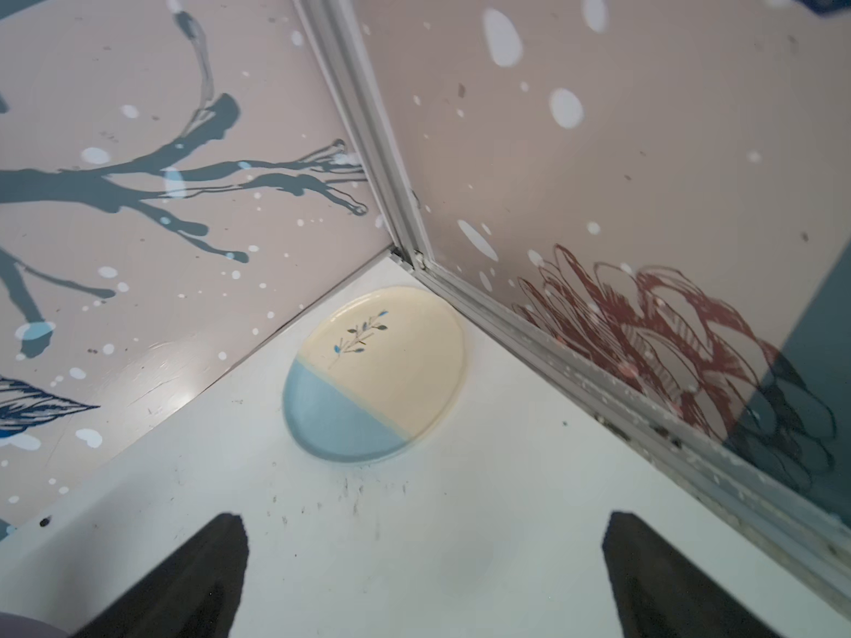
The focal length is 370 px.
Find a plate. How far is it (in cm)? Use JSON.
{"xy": [375, 369], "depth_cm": 39.1}
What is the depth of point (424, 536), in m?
0.28
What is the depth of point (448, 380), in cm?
35.7
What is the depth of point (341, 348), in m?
0.43
